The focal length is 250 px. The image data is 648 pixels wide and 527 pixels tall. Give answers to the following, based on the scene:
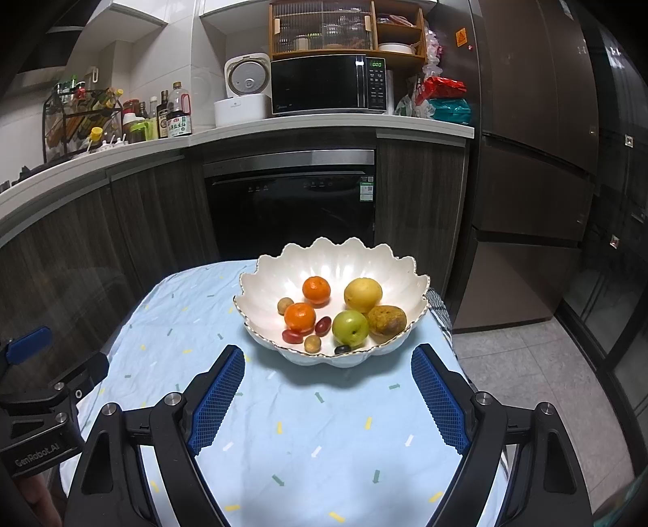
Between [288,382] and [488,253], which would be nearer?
[288,382]

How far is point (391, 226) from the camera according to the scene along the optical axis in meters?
0.85

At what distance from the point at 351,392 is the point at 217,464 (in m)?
0.18

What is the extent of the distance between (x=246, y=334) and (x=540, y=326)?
1.38m

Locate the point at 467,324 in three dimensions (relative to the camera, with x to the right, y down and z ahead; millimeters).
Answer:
(609, 201, 950)

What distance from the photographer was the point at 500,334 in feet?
3.11

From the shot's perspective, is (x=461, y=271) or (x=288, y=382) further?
(x=461, y=271)

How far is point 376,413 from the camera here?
0.25m

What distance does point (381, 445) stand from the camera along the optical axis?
0.21 metres

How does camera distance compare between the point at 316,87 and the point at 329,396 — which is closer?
the point at 329,396

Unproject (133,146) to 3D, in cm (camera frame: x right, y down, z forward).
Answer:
(-47.8, -32.6, 40.7)

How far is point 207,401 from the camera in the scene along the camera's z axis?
0.07 meters

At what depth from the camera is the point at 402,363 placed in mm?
304

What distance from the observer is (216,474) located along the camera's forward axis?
7.01 inches

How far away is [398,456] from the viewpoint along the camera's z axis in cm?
19.8

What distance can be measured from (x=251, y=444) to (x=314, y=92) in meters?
1.03

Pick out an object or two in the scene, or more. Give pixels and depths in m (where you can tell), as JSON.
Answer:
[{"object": "dark grape", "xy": [342, 349]}, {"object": "pale blue cloth", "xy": [308, 438], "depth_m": 0.226}, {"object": "tan round fruit", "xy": [284, 305], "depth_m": 0.381}, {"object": "green apple", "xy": [350, 327], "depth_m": 0.310}, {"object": "yellow fruit", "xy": [363, 294], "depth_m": 0.357}, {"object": "white scalloped bowl", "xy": [284, 276], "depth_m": 0.446}]

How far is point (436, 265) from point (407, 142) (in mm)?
489
